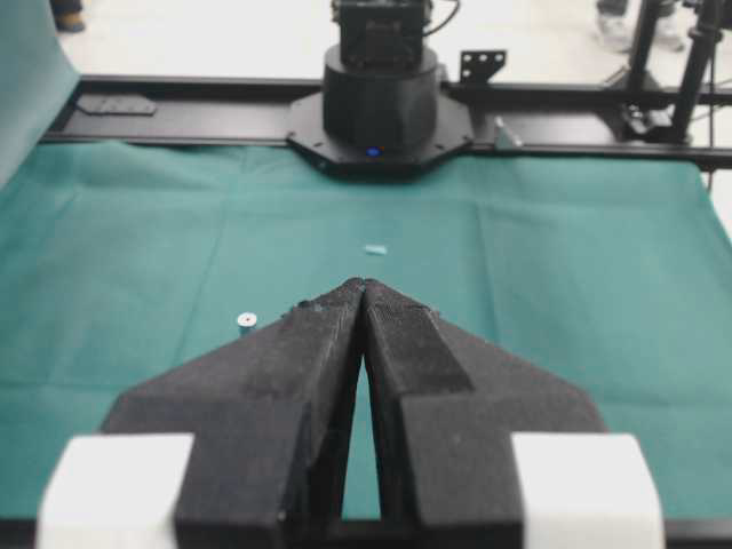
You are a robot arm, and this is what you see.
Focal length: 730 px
What's the as-the-crow-flies distance from the point at (708, 421) to the point at (507, 101)?
A) 12.6 inches
B) 18.4 inches
B
What's the range from the camera to the point at (522, 96)?
A) 31.7 inches
B) 61.2 inches
A
need distance the point at (522, 96) to the point at (703, 422)
A) 118.1 inches
B) 18.4 inches
C) 63.6 inches
D) 34.3 inches
B
distance camera the point at (708, 421)
A) 9.1 inches
B) 4.9 inches
C) 2.6 inches
D) 17.1 inches
D
Please report the distance between the lens and the point at (507, 101).
A) 31.8 inches
B) 21.1 inches
A
the depth at the point at (703, 422)?
A) 60.1 inches
B) 9.1 inches
C) 17.0 inches
D) 32.0 inches
C
